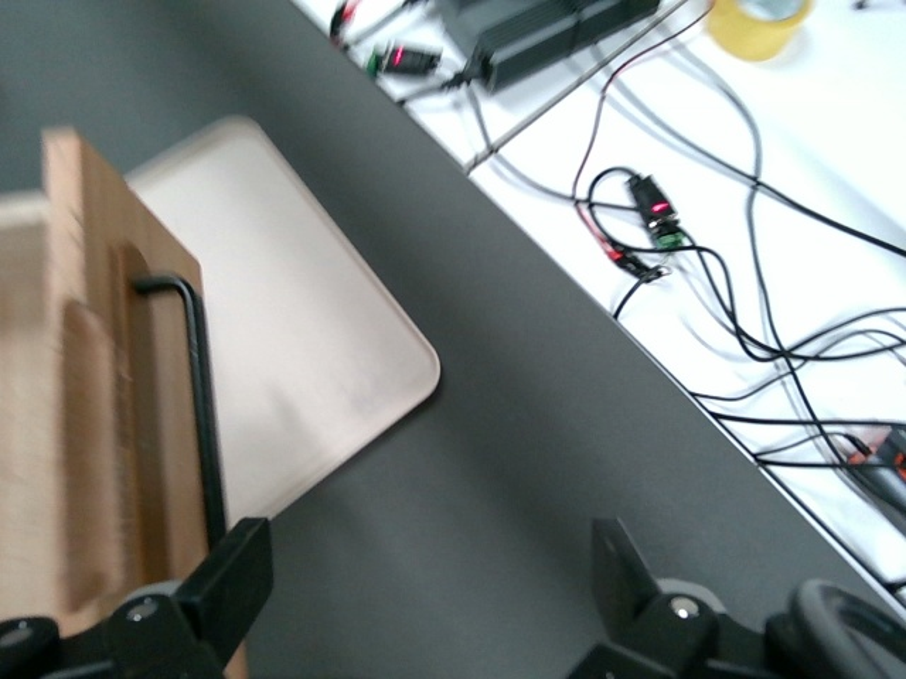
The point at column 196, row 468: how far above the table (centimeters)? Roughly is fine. 30
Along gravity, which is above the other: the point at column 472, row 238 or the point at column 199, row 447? point at column 199, row 447
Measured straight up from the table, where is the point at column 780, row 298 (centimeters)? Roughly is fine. 0
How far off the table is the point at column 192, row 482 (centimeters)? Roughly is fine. 31
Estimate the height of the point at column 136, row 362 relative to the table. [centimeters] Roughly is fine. 33
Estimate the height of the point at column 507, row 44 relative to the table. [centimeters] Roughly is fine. 3
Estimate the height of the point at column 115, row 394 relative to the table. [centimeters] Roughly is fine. 34
